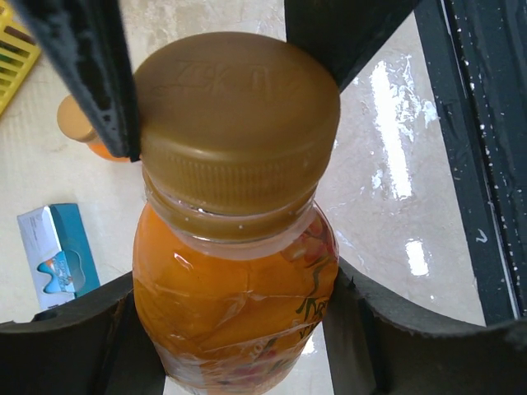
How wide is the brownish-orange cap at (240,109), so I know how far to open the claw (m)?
0.036 m or so.

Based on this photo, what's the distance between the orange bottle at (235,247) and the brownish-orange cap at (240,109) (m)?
Roughly 0.031 m in a straight line.

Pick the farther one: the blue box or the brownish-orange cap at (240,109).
The more distant is the blue box.

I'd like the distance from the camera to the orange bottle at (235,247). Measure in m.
About 0.072 m.

